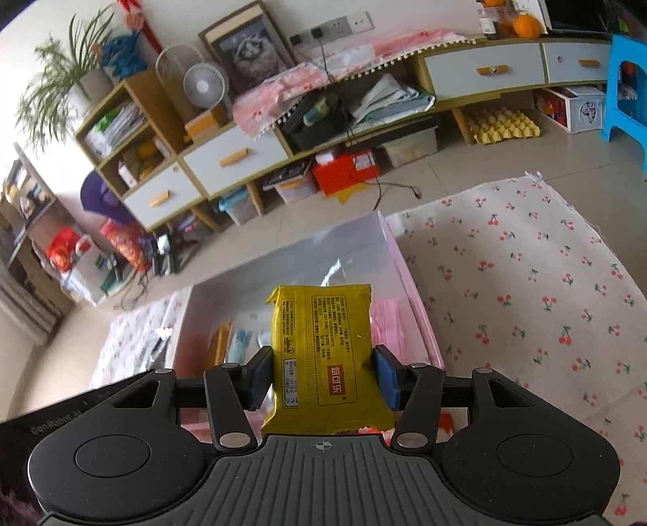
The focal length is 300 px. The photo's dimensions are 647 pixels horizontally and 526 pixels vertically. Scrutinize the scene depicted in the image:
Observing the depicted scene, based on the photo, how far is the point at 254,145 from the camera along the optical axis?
37.72 inches

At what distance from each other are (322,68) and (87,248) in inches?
61.82

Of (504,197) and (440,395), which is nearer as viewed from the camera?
(440,395)

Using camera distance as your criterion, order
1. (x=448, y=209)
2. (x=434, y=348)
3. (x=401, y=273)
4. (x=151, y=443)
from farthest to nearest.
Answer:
(x=448, y=209)
(x=401, y=273)
(x=434, y=348)
(x=151, y=443)

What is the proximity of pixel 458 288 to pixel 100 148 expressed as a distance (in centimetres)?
136.9

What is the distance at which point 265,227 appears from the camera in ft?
3.764

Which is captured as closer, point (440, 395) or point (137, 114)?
point (440, 395)

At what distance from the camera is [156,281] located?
1.268 meters

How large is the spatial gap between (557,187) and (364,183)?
67.1 cm

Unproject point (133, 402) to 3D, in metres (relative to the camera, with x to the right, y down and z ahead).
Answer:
(-0.052, 0.033, 0.065)

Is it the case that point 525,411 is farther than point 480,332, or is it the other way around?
point 480,332

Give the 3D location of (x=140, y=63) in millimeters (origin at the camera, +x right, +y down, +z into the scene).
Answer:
(-755, -883, 822)

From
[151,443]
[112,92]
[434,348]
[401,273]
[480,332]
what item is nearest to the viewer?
[151,443]

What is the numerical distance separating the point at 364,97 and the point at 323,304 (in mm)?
981

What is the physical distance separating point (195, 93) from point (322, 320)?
3.785 ft

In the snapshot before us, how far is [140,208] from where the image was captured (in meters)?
1.118

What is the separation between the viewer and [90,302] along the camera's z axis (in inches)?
60.04

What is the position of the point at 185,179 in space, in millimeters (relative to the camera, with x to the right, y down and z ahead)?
(-543, -386, 1044)

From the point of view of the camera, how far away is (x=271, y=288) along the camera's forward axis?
14.32 inches

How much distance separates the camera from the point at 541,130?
85.8 centimetres

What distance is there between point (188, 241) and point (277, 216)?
47.4 centimetres

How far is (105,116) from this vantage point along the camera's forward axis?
0.808 meters

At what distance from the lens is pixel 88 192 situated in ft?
3.455
